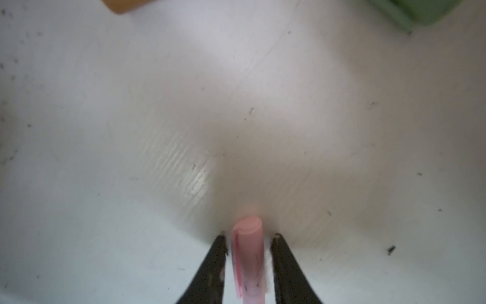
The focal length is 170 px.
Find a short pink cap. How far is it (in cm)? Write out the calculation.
Pixel: (249, 258)
Edge pixels: (232, 260), (264, 259)
Apparent size = √((264 − 232)² + (260 − 259)²) = 32 px
Physical size ≈ 1.8 cm
Distance = focal length × physical size ÷ apparent size = 170 × 1.8 ÷ 32 = 9.6 cm
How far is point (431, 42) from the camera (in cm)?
6.9
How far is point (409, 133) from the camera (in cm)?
7.8
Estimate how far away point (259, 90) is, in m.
0.07
